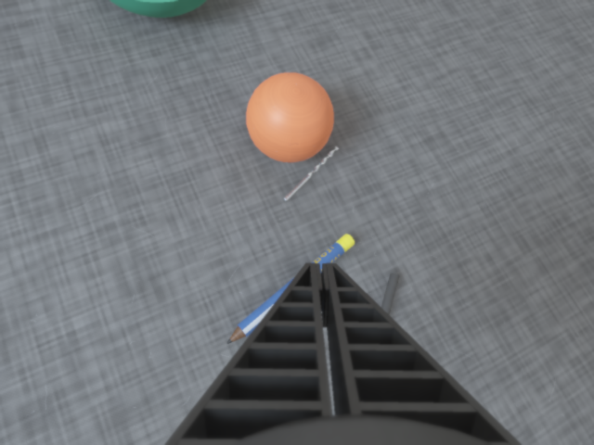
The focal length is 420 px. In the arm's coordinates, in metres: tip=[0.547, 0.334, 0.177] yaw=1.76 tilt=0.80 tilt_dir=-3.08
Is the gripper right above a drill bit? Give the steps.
Drill bit: at (308, 175)
Spot straight below the gripper: (278, 325)
Gap right in the picture ≈ 0.017 m
Gap up in the picture ≈ 0.102 m
Picture right, in the arm's axes = (cos(yaw), sin(yaw)) = (cos(1.76), sin(1.76)) = (-0.188, 0.982)
Picture up, in the arm's axes = (-sin(yaw), cos(yaw)) = (-0.982, -0.188)
Move = gap right × picture right + gap up × picture up = 0.017 × (-0.188, 0.982) + 0.102 × (-0.982, -0.188) = (-0.103, -0.002) m
Target = tip + move = (0.547, 0.334) + (-0.103, -0.002) = (0.444, 0.332) m
Distance to move = √((-0.103)² + (-0.002)²) = 0.103 m
Lined up (within 0.02 m)? 0.103 ≥ 0.02, so no
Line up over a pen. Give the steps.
Pen: at (261, 311)
Spot straight below the gripper: (278, 325)
Gap right in the picture ≈ -0.012 m
Gap up in the picture ≈ 0.006 m
Picture right, in the arm's axes = (cos(yaw), sin(yaw)) = (cos(1.76), sin(1.76)) = (-0.188, 0.982)
Picture up, in the arm's axes = (-sin(yaw), cos(yaw)) = (-0.982, -0.188)
Move = gap right × picture right + gap up × picture up = -0.012 × (-0.188, 0.982) + 0.006 × (-0.982, -0.188) = (-0.004, -0.013) m
Target = tip + move = (0.547, 0.334) + (-0.004, -0.013) = (0.543, 0.321) m
Distance to move = √((-0.004)² + (-0.013)²) = 0.014 m
Lined up before the move (within 0.02 m)? 0.014 < 0.02, so yes
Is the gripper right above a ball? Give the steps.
Ball: at (290, 117)
Spot straight below the gripper: (278, 325)
Gap right in the picture ≈ -0.003 m
Gap up in the picture ≈ 0.113 m
Picture right, in the arm's axes = (cos(yaw), sin(yaw)) = (cos(1.76), sin(1.76)) = (-0.188, 0.982)
Picture up, in the arm's axes = (-sin(yaw), cos(yaw)) = (-0.982, -0.188)
Move = gap right × picture right + gap up × picture up = -0.003 × (-0.188, 0.982) + 0.113 × (-0.982, -0.188) = (-0.110, -0.024) m
Target = tip + move = (0.547, 0.334) + (-0.110, -0.024) = (0.437, 0.310) m
Distance to move = √((-0.110)² + (-0.024)²) = 0.113 m
Lined up (within 0.02 m)? 0.113 ≥ 0.02, so no
